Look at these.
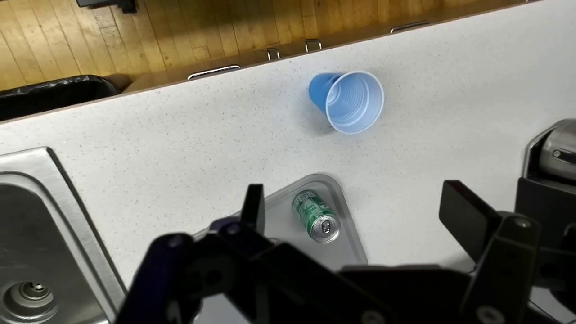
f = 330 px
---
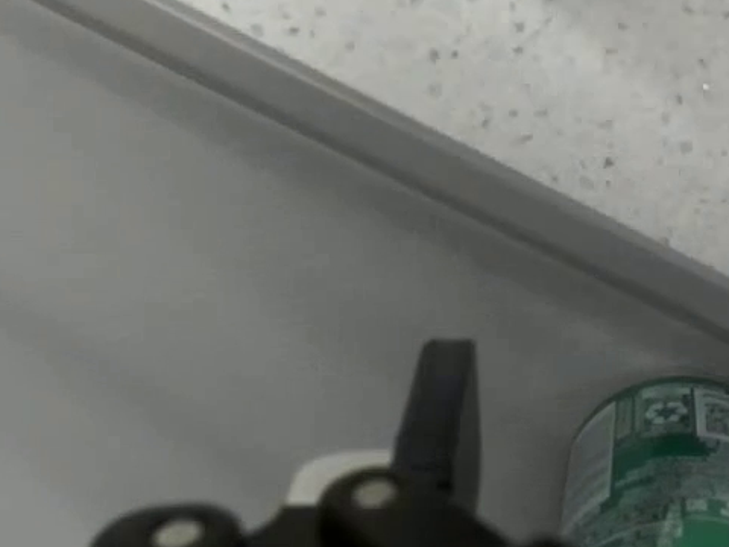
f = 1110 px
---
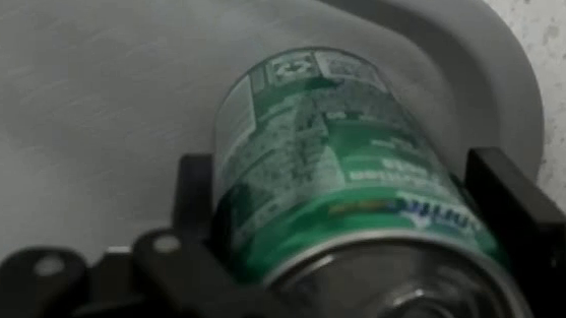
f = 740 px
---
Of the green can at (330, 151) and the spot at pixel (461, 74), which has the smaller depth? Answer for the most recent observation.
The green can at (330, 151).
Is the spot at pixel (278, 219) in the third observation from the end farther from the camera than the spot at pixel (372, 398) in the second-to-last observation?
Yes.
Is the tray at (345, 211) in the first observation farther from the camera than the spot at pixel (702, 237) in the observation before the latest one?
Yes.
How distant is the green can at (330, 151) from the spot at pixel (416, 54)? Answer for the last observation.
80 mm.
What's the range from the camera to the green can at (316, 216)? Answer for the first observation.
533 mm.
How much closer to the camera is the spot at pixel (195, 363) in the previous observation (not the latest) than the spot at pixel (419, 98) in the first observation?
346 mm.
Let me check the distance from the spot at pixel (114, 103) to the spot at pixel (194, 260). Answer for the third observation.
113 mm.
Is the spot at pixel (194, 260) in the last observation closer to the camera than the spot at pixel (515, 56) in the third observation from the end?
Yes.
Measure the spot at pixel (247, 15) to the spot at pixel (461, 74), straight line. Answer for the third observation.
63 mm.
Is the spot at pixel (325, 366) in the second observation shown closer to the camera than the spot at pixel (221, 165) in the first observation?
Yes.
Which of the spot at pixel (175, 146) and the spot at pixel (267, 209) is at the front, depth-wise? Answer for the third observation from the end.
The spot at pixel (175, 146).
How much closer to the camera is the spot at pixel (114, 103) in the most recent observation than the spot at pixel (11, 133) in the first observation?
239 mm.
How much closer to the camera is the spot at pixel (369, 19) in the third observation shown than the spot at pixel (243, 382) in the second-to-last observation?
80 mm.
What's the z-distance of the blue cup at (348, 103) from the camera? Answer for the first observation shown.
545 mm.
